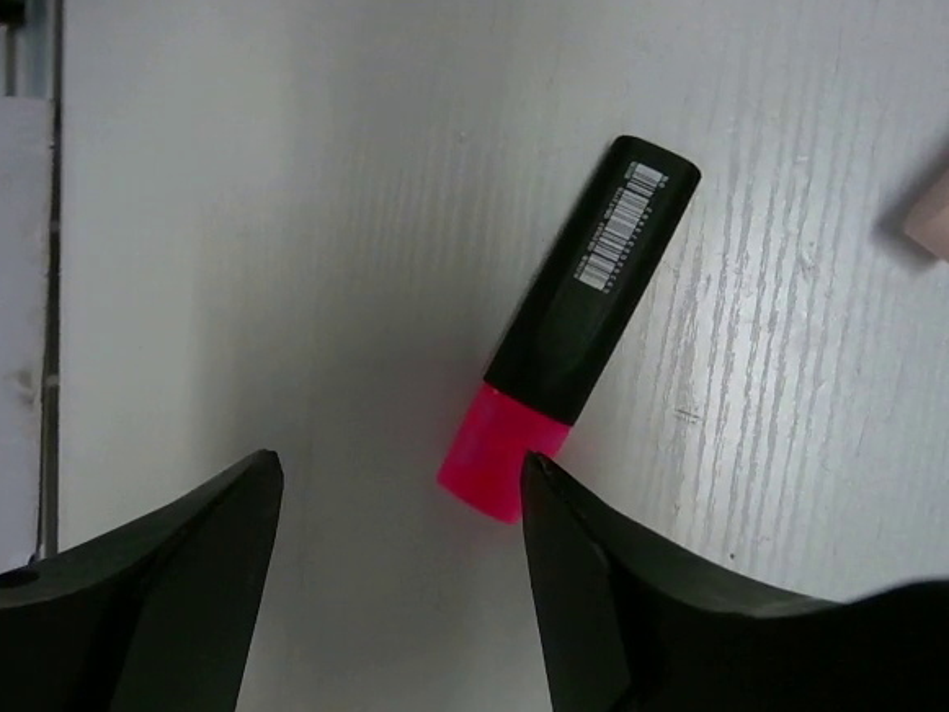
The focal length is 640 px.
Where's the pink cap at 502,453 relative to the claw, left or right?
That's right.
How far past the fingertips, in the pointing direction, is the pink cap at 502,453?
14 mm.
